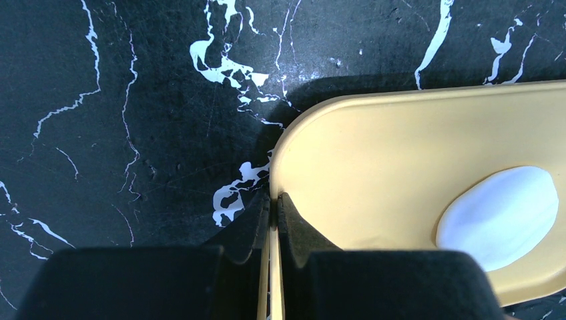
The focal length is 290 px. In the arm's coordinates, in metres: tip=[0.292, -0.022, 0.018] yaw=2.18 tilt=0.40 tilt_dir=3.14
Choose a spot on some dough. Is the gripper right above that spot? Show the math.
Dough: pixel (496, 223)
Where the gripper would land: (273, 197)
Gap right in the image ~ 0.149 m
Gap up in the image ~ -0.040 m
Image right, in the arm's axes = (cos(yaw), sin(yaw)) = (cos(2.18), sin(2.18)) = (-0.572, 0.820)
Image up, in the arm's axes = (-sin(yaw), cos(yaw)) = (-0.820, -0.572)
Move = gap right * image right + gap up * image up = 0.149 * (-0.572, 0.820) + (-0.040) * (-0.820, -0.572) = (-0.052, 0.145) m
Goal = tip + move = (0.292, -0.022) + (-0.052, 0.145) = (0.240, 0.123) m
Length of the move = sqrt((-0.052)**2 + 0.145**2) = 0.154 m
Lined up (within 0.02 m)? 0.154 >= 0.02, so no
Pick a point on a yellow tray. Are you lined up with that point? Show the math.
Yellow tray: pixel (380, 156)
Where the gripper would land: (273, 197)
Gap right in the image ~ 0.055 m
Gap up in the image ~ 0.020 m
Image right, in the arm's axes = (cos(yaw), sin(yaw)) = (cos(2.18), sin(2.18)) = (-0.572, 0.820)
Image up, in the arm's axes = (-sin(yaw), cos(yaw)) = (-0.820, -0.572)
Move = gap right * image right + gap up * image up = 0.055 * (-0.572, 0.820) + 0.020 * (-0.820, -0.572) = (-0.048, 0.034) m
Goal = tip + move = (0.292, -0.022) + (-0.048, 0.034) = (0.244, 0.012) m
Length of the move = sqrt((-0.048)**2 + 0.034**2) = 0.059 m
Lined up (within 0.02 m)? 0.059 >= 0.02, so no
